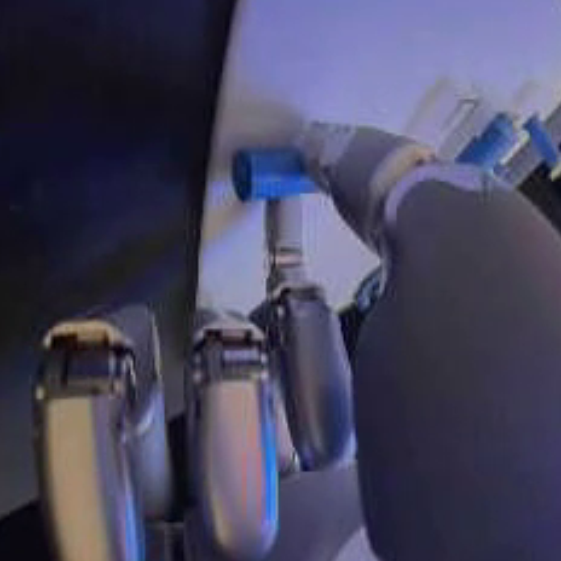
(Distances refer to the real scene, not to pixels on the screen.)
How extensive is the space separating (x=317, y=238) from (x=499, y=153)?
118 millimetres

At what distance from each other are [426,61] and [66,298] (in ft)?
0.539

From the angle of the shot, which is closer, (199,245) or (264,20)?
(264,20)

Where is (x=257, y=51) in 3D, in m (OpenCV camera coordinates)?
(-0.008, -0.049, 0.081)

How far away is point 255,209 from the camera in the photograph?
141 mm

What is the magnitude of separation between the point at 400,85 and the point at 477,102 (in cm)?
5.1

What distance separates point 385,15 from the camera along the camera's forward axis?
0.291 ft

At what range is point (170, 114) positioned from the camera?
8.7cm

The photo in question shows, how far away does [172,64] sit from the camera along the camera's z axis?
0.249 feet

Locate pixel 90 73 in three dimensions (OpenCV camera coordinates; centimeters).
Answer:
(-4.6, -3.8, 6.5)

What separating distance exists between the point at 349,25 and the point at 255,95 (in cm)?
3.4

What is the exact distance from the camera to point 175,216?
12.1 cm

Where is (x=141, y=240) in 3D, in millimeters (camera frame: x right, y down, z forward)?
(-53, -12, 119)

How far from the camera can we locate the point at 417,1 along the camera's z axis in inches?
3.46

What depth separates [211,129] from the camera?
0.099 meters

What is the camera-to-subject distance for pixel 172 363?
0.746 feet

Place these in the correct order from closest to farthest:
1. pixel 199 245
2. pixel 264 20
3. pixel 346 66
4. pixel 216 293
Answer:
pixel 264 20, pixel 346 66, pixel 199 245, pixel 216 293

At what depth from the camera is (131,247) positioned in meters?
0.119

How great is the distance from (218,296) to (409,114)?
0.421ft

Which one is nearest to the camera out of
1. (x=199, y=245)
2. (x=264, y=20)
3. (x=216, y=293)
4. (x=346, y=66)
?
(x=264, y=20)

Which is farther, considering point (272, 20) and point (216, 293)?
point (216, 293)

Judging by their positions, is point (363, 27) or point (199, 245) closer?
point (363, 27)

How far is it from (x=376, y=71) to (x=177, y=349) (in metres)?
0.178
